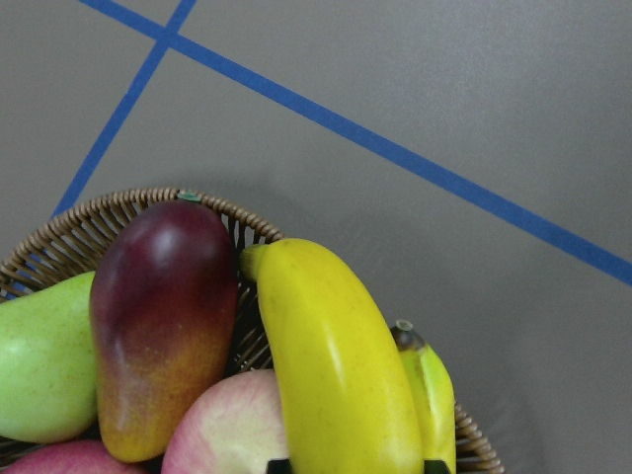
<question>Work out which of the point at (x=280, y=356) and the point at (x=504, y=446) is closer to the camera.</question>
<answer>point at (x=280, y=356)</answer>
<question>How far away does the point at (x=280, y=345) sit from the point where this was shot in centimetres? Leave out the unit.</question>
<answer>15.9</answer>
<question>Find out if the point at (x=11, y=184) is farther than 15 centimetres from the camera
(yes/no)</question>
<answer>Yes</answer>
